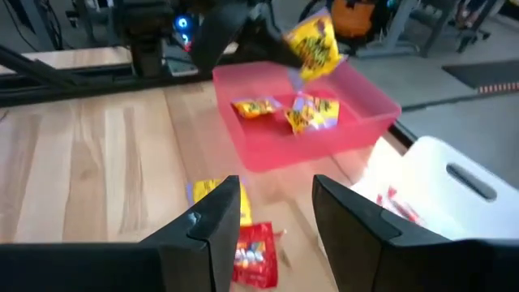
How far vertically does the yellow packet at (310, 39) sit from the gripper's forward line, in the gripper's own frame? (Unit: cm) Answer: Up by 6.3 centimeters.
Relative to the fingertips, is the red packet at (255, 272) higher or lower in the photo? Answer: Lower.
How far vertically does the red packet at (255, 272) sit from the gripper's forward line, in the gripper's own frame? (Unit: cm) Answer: Down by 15.0 centimeters.
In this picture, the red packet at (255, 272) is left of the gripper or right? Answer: Left.
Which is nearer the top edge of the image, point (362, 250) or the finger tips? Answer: The finger tips.
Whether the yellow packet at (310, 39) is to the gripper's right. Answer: Yes.
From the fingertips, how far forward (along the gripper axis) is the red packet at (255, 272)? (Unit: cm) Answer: 9.9 centimeters.
